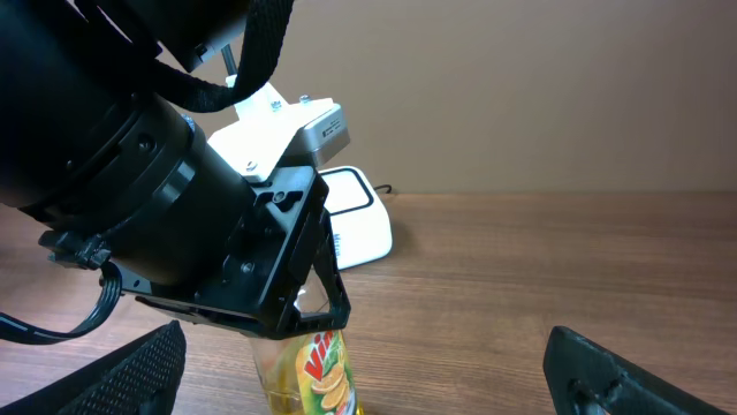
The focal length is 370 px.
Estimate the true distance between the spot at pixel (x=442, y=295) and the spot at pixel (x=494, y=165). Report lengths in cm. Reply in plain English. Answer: The 3D distance between the spot at pixel (x=442, y=295) and the spot at pixel (x=494, y=165) comes to 28.0 centimeters.
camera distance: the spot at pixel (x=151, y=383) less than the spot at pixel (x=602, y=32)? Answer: yep
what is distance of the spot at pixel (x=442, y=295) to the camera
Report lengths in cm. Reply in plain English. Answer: From the viewpoint of this photo, the spot at pixel (x=442, y=295) is 39.5 centimeters away.
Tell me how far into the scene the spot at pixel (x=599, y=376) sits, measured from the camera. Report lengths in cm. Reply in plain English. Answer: Relative to the camera, the spot at pixel (x=599, y=376) sits at a depth of 7.3 centimeters.
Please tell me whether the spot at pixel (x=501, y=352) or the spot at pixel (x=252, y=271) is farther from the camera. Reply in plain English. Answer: When the spot at pixel (x=501, y=352) and the spot at pixel (x=252, y=271) are compared by camera distance, the farther is the spot at pixel (x=501, y=352).
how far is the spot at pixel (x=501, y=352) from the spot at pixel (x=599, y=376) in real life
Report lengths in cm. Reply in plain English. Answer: Measured in 3D, the distance from the spot at pixel (x=599, y=376) to the spot at pixel (x=501, y=352) is 27.3 centimeters.
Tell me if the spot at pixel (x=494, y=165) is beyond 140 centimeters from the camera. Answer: nope
